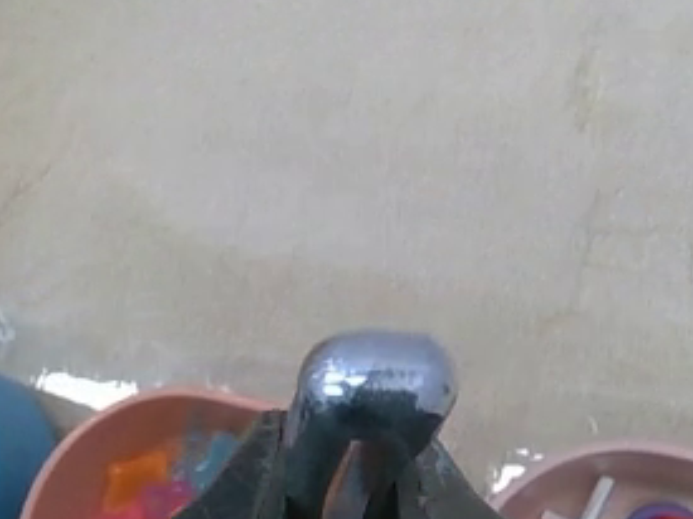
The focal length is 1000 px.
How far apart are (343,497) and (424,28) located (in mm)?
212

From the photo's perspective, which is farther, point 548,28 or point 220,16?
point 220,16

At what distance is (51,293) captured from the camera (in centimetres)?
29.7

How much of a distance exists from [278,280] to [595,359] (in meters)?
0.090

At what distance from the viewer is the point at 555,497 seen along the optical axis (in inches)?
9.13

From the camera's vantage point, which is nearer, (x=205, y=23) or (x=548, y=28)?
(x=548, y=28)

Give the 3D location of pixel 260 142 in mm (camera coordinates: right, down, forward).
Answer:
(-25, -34, 298)

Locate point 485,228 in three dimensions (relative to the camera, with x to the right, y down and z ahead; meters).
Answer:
(0.038, -0.008, 0.273)

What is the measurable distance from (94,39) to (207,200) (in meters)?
0.073

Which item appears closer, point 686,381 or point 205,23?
point 686,381

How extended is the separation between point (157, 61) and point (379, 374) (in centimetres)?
24.1

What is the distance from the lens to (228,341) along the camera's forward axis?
279 millimetres

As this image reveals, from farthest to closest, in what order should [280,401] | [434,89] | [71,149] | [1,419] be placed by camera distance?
[71,149], [434,89], [280,401], [1,419]

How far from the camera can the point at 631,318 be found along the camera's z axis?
256 millimetres

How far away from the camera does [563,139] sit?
0.276 metres

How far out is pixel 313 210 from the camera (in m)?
0.287

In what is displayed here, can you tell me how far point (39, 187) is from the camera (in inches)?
12.22

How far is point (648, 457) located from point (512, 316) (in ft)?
0.204

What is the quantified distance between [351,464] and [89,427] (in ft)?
0.474

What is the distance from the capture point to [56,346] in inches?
11.46

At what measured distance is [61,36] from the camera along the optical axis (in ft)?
1.074

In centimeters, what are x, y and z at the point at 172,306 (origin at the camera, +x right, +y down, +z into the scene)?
(-5.0, 1.4, 28.7)

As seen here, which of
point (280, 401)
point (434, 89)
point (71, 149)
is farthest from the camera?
point (71, 149)
